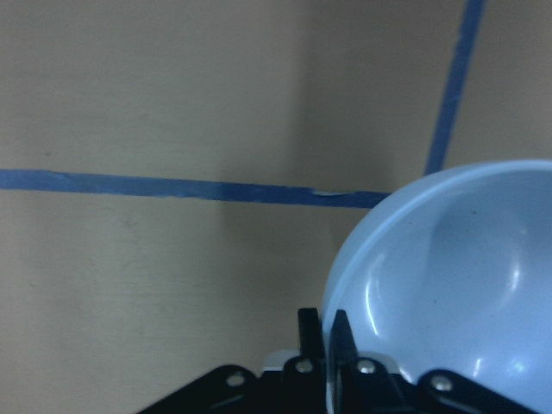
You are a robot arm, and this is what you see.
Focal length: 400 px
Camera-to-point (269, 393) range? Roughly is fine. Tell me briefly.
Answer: 0.11 m or so.
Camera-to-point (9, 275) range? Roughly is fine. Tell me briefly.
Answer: 0.21 m or so.
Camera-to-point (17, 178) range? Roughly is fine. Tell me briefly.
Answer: 0.20 m or so.
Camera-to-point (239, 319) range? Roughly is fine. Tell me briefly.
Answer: 0.23 m or so.
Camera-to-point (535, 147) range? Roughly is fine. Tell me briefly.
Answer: 0.22 m or so.
